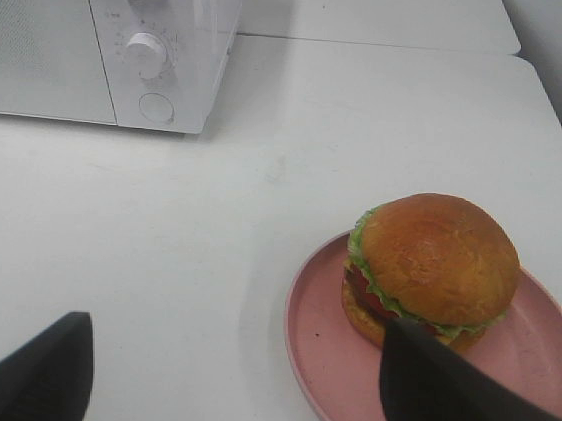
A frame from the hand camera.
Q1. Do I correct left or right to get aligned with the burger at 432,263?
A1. Right

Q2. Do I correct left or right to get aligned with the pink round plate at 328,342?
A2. Right

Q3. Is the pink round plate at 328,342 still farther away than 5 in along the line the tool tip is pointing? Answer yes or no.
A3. Yes

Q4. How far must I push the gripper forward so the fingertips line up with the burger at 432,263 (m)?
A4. About 0.163 m

